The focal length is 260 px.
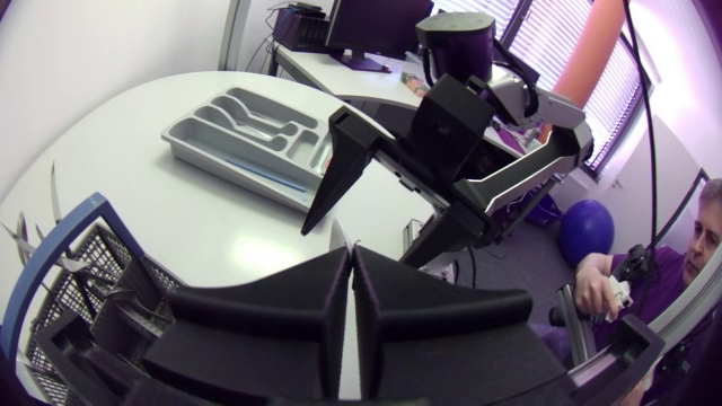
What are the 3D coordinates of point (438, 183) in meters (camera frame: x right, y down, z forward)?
(0.065, -0.001, 0.182)

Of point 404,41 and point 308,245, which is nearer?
point 308,245

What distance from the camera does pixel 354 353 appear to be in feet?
0.965

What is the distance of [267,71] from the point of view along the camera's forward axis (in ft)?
4.593

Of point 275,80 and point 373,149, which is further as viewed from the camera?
point 275,80

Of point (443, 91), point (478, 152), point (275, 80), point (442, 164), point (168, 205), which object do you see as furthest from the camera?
point (478, 152)

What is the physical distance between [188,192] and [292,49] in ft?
3.450

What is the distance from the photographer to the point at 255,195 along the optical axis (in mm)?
439

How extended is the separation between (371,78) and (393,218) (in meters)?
0.936

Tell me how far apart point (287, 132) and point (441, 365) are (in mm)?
589

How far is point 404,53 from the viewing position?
4.503ft

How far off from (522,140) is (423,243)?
1872 millimetres

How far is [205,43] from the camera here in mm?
879

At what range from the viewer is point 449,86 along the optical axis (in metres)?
0.140

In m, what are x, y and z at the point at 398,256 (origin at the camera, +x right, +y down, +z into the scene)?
(0.089, 0.133, 0.450)

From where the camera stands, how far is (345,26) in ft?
3.383

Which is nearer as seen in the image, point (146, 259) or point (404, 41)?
point (146, 259)

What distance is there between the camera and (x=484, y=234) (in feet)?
0.572

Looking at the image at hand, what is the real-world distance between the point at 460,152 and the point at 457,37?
0.081 meters

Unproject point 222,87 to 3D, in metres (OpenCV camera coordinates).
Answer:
(-0.400, -0.303, 0.690)

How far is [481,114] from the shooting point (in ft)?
0.438

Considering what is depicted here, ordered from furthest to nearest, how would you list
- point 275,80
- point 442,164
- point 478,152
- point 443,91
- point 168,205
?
1. point 478,152
2. point 275,80
3. point 168,205
4. point 442,164
5. point 443,91

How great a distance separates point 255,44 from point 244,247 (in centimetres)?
128.9
